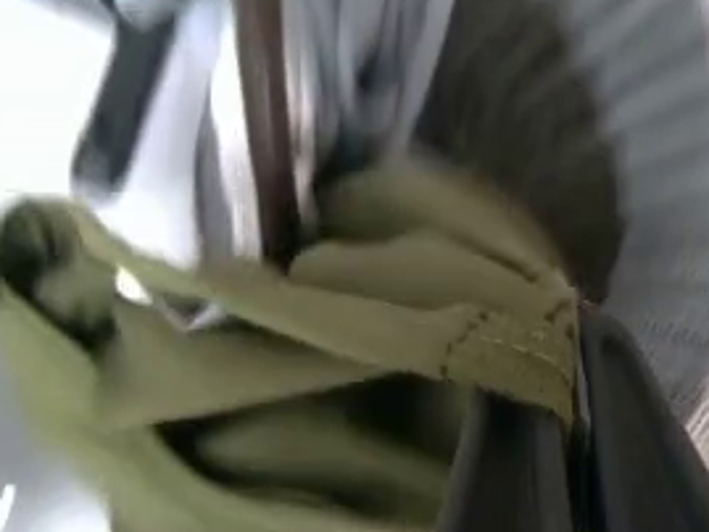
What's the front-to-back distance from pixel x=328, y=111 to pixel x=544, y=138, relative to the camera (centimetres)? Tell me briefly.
39.4 centimetres more distance.
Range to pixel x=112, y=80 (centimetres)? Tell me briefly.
Around 70.7 centimetres.
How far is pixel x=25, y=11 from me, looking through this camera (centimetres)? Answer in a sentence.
The camera is 70.8 centimetres from pixel x=25, y=11.
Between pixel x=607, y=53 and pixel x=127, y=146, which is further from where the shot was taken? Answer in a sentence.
The farther one is pixel x=127, y=146.
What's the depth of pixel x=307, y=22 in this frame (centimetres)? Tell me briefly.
Depth: 27.6 centimetres.
